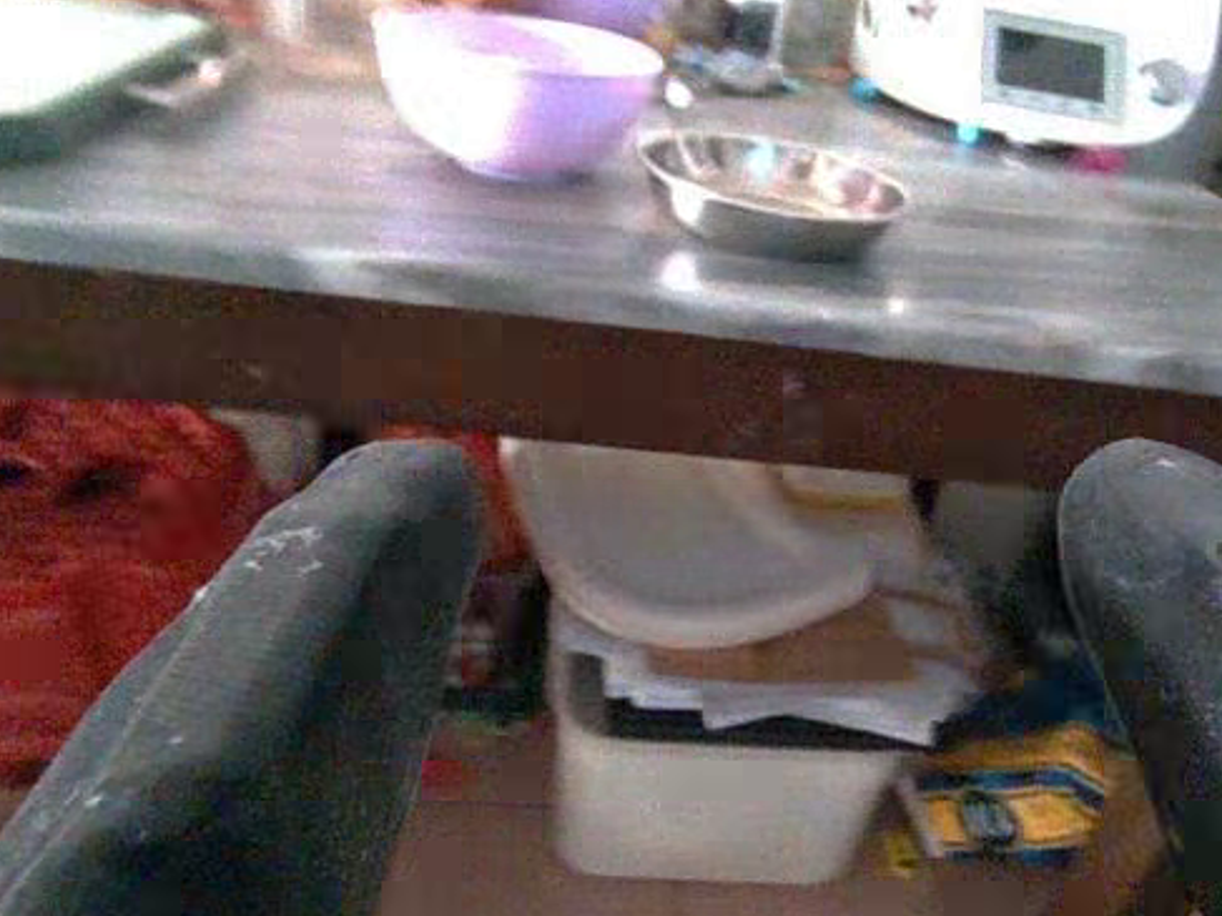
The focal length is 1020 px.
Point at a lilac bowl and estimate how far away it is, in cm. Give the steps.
Position in the image: (528, 99)
Endpoints: (384, 81), (638, 112)
Size in the image = sqrt((638 - 384)**2 + (112 - 81)**2) = 256 px
Real size ~ 11.9 cm
Distance from the camera = focal length * real size / size in the image = 1020 * 11.9 / 256 = 47.4 cm
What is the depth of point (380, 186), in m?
0.463
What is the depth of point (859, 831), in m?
0.965
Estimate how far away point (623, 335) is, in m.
0.427
